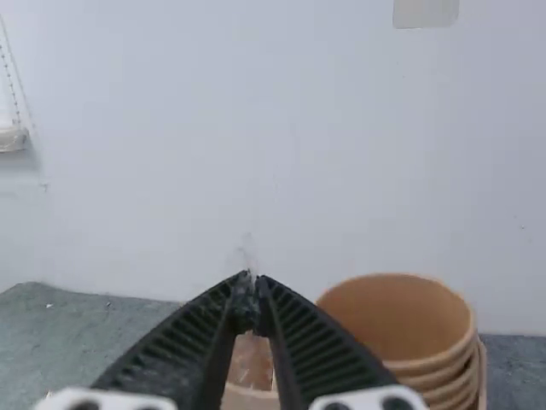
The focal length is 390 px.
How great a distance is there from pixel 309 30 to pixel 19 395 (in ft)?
1.657

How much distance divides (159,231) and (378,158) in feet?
1.049

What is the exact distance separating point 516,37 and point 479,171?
0.123 metres

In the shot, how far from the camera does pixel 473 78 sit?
1.159 feet

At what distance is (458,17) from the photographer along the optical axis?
340 mm

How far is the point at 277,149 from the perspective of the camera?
447 mm

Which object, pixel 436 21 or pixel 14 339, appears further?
pixel 14 339

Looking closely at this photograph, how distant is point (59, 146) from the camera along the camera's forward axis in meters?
0.548

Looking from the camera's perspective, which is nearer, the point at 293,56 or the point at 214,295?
the point at 214,295

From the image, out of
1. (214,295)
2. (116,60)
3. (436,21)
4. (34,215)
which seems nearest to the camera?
(214,295)

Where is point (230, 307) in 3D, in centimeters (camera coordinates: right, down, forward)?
(-1.1, 3.0, 11.1)

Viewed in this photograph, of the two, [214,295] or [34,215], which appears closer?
[214,295]

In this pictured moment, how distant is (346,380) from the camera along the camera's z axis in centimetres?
8.1

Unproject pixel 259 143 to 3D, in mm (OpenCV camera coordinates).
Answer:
(-12, -70, 450)

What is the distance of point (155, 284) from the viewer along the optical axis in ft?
1.935

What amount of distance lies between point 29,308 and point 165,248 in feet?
0.812

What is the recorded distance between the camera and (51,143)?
0.551 metres

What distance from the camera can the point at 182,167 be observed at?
19.47 inches

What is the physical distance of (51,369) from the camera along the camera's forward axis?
1.532 ft

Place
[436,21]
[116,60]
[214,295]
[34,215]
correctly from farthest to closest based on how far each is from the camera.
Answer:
[34,215]
[116,60]
[436,21]
[214,295]

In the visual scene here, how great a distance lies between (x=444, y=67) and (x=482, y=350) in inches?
11.16

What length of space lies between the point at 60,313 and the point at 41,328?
34mm

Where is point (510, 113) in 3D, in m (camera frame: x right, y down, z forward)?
(0.219, -0.082, 0.353)
